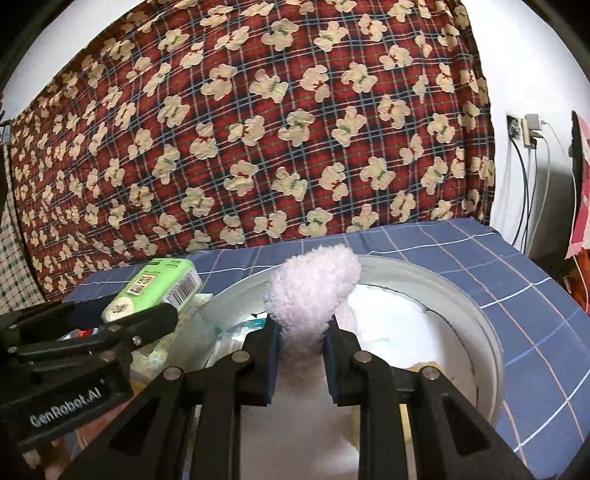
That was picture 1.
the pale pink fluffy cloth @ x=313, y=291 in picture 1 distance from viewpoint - 101 mm
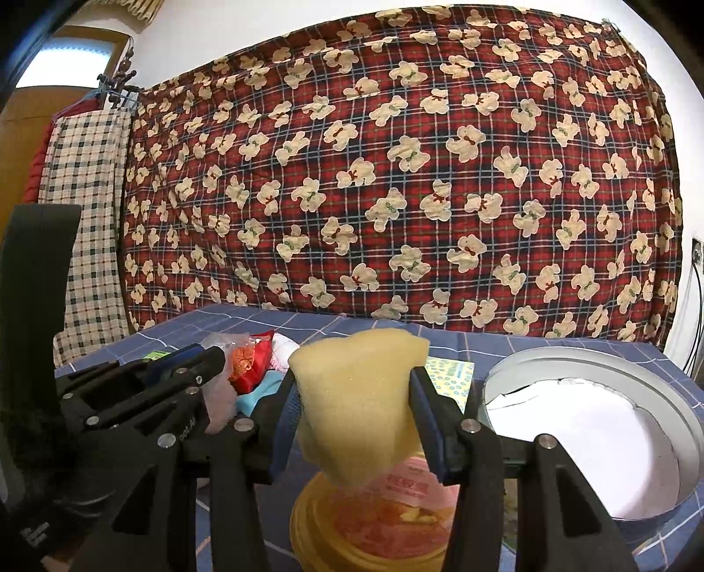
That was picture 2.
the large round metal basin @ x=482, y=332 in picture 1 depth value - 140 mm
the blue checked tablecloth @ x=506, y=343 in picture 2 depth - 445 mm
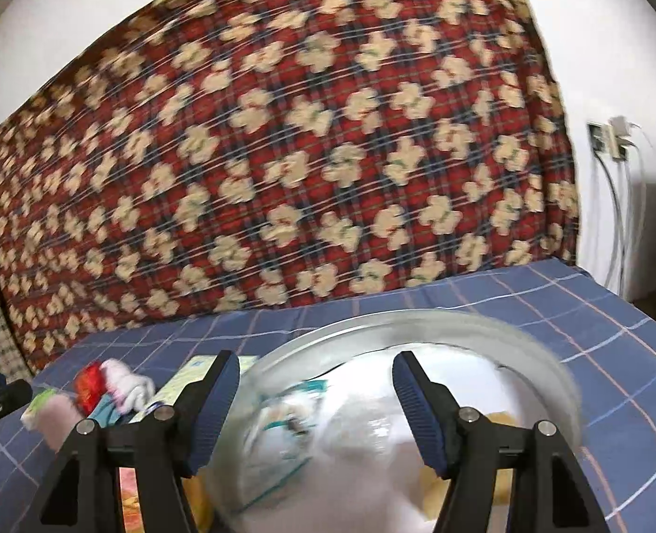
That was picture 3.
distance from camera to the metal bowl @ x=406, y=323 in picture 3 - 301 mm
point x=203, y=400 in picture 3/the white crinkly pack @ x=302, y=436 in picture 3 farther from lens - the white crinkly pack @ x=302, y=436 in picture 3
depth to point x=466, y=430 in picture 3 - 67 mm
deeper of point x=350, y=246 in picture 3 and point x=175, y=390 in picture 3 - point x=350, y=246 in picture 3
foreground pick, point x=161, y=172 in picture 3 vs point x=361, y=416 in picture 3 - point x=361, y=416 in picture 3
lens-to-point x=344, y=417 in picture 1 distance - 146 mm
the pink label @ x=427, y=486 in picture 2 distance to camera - 125 mm
